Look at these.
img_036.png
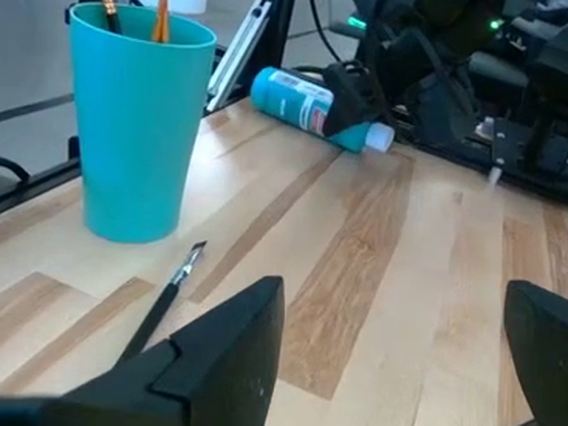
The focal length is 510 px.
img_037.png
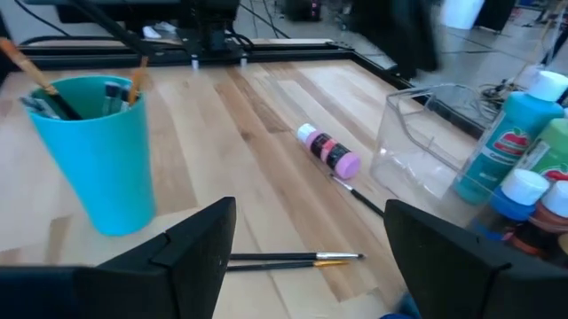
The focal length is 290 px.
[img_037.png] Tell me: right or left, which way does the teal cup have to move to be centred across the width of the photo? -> Right.
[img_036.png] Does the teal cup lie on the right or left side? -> Left.
